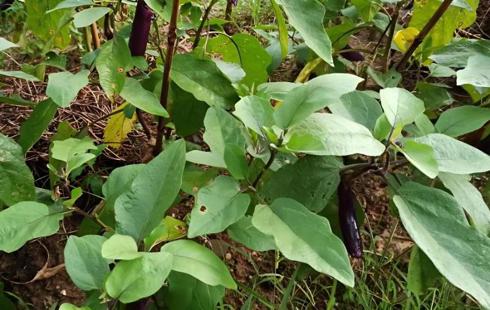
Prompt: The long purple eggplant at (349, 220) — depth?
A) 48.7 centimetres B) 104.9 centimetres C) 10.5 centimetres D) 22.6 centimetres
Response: B

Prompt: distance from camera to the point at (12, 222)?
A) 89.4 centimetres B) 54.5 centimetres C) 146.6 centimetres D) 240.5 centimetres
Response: A

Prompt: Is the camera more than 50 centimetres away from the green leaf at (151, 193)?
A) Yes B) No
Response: A

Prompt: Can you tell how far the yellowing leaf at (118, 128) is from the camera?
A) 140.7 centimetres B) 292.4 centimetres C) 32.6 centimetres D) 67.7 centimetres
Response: A

